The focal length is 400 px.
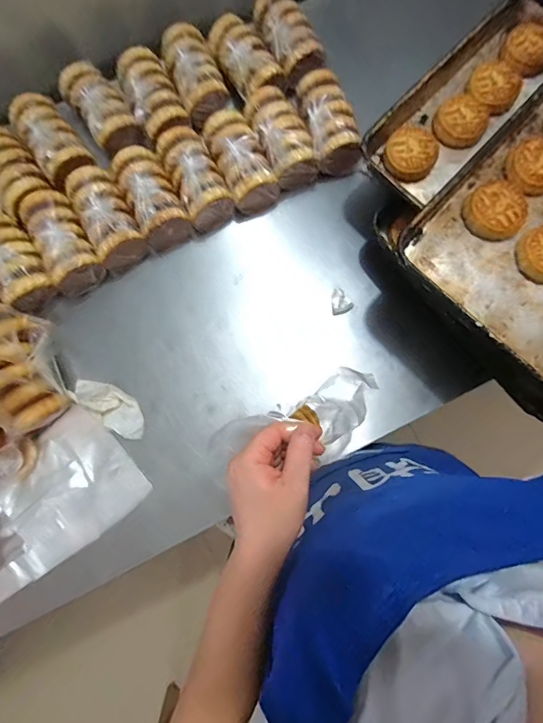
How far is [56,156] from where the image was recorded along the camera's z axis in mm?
615

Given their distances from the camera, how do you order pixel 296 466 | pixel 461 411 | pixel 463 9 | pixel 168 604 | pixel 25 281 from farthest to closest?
1. pixel 168 604
2. pixel 463 9
3. pixel 461 411
4. pixel 25 281
5. pixel 296 466

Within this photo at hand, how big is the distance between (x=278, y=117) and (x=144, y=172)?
0.231 metres

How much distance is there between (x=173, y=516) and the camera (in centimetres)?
59.4

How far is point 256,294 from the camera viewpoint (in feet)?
2.200

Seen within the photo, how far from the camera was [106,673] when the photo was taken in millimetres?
1481

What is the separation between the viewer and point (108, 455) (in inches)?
24.07

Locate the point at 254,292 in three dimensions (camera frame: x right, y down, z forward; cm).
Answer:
(-2.8, -11.5, 67.1)

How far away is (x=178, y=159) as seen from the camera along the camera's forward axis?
24.36 inches

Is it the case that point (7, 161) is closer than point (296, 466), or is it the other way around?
point (296, 466)

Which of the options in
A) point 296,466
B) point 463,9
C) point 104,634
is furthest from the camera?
point 104,634

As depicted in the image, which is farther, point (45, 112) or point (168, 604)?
point (168, 604)

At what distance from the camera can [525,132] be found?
58.1cm

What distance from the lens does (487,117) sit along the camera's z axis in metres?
0.603

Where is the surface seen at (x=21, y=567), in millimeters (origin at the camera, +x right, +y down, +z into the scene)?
(-363, 300, 583)

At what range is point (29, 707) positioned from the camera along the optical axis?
4.344ft

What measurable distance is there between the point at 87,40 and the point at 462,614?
36.96 inches

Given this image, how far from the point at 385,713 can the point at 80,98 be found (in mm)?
830

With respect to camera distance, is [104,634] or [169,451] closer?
[169,451]

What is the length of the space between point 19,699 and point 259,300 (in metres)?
1.587

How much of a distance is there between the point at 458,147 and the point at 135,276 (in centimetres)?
55.0

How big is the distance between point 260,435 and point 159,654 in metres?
1.726

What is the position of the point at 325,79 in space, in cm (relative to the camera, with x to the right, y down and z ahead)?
(8.8, -46.1, 65.5)
